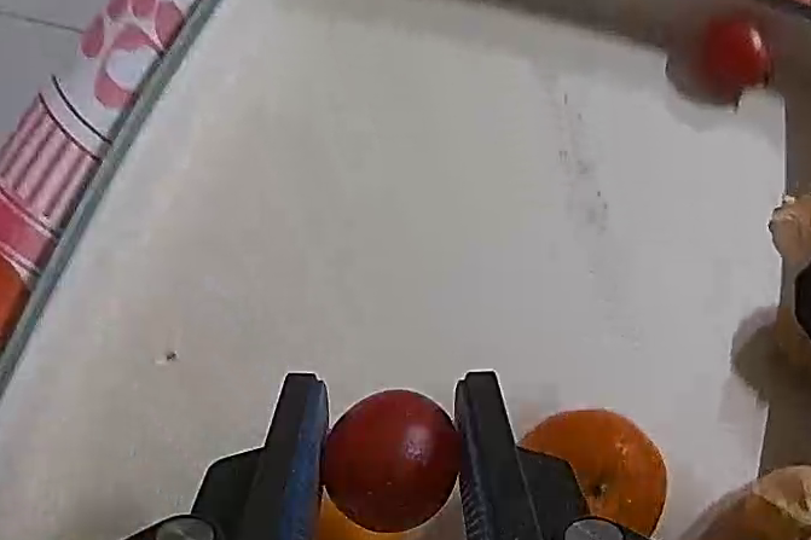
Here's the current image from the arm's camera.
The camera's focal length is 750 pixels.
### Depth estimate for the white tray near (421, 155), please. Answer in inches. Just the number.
9

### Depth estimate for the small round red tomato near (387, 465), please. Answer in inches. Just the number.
4

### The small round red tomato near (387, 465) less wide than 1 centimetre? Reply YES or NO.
NO

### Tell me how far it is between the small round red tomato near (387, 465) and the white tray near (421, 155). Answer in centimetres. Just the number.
13

